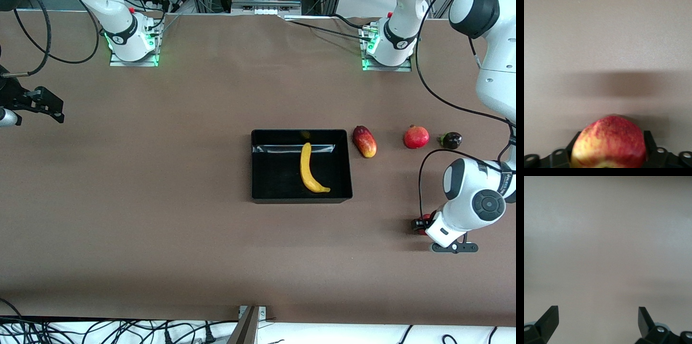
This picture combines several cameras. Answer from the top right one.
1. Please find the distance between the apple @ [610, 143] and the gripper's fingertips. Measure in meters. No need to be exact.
The fingertips are 0.06 meters from the apple @ [610, 143].
